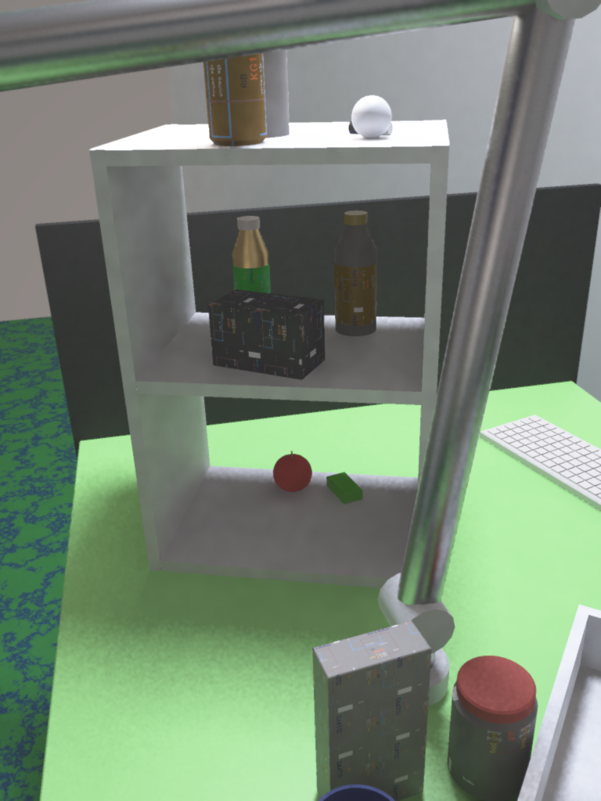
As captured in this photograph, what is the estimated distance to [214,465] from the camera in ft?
4.23

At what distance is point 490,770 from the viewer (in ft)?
2.25

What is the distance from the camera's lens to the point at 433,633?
0.77 metres

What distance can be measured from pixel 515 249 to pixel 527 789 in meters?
0.45

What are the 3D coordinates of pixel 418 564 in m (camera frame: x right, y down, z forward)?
(0.117, 0.163, 0.753)

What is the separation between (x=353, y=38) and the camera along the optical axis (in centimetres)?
53.9

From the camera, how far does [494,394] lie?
1.51m

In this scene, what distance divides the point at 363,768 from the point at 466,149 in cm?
309.4

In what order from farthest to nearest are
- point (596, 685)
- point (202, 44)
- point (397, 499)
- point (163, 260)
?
point (397, 499) → point (163, 260) → point (596, 685) → point (202, 44)

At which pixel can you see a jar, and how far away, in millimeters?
(491,727), 665 millimeters

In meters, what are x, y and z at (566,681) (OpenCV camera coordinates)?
(0.260, 0.275, 0.739)

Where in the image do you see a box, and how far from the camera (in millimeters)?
(372, 711), 648 millimeters

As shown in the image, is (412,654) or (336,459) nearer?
(412,654)

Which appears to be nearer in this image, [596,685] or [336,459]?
[596,685]

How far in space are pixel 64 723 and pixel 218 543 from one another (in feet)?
1.06

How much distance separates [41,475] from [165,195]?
7.524ft

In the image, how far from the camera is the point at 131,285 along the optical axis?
88.7 cm

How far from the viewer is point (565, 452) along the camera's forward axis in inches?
49.64

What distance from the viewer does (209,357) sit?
0.98 metres
